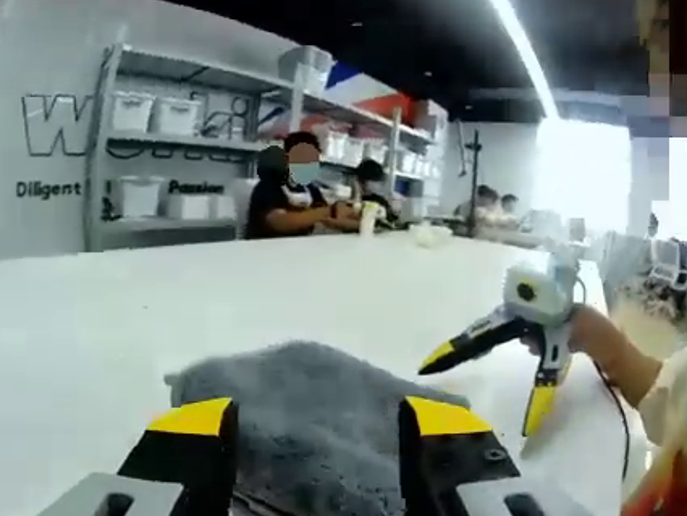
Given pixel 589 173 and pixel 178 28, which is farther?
pixel 589 173

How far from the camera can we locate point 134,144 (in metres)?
2.211

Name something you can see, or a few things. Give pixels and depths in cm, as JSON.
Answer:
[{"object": "towel", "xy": [319, 431], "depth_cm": 19.5}]

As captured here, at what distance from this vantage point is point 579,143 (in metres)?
4.359

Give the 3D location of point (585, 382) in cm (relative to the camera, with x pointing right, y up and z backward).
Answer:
(33.5, -16.9, -35.9)

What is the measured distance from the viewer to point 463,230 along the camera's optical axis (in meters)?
2.335

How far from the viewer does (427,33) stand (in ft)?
9.911

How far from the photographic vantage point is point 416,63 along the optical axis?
3877 millimetres

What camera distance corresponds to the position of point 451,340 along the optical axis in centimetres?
38.3

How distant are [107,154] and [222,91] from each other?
47.18 inches

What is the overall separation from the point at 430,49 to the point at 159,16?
116.21 inches

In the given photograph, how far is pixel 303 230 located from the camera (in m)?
1.663

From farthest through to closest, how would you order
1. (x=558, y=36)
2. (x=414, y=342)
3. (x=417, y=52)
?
(x=417, y=52)
(x=558, y=36)
(x=414, y=342)

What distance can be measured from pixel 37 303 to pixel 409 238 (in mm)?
1542

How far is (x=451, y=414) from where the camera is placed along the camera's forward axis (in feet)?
0.306

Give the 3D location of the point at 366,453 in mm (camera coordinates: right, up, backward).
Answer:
(16, -118, -184)

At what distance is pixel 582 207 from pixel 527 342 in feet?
18.063

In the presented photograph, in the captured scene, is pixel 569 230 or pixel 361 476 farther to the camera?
pixel 569 230
